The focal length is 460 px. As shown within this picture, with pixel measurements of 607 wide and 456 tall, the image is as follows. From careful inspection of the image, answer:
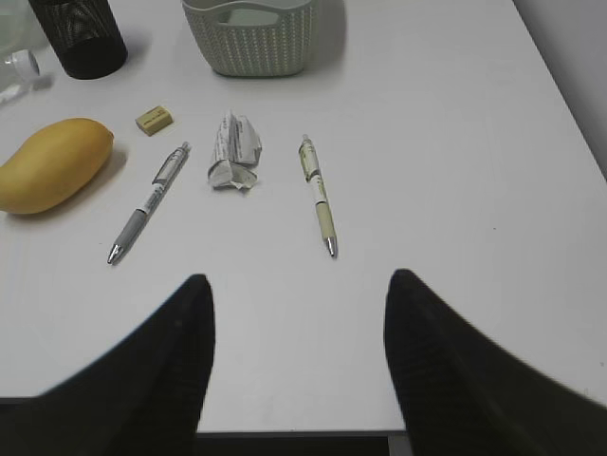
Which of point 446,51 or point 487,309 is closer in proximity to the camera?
point 487,309

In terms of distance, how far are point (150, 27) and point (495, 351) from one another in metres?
0.639

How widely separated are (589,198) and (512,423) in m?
0.426

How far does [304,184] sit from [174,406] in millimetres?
359

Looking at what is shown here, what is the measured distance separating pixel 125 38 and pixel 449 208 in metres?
0.458

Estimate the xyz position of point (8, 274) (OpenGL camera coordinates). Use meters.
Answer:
(-0.251, -0.054, -0.396)

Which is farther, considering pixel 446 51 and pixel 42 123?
pixel 446 51

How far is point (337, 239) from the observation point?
40.2cm

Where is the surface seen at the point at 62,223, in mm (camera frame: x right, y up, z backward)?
(-221, -12, -426)

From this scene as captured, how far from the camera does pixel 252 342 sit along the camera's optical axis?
35.0 centimetres

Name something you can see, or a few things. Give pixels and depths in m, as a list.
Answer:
- waste paper (234, 153): 0.436 m
- basket (251, 36): 0.485 m

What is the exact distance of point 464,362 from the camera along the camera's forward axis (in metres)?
0.078

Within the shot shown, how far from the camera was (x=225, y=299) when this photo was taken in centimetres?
37.3

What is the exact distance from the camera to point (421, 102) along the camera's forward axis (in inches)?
19.91

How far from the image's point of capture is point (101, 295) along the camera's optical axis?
1.247ft

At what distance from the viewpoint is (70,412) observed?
6.5 centimetres

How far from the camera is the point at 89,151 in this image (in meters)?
0.432
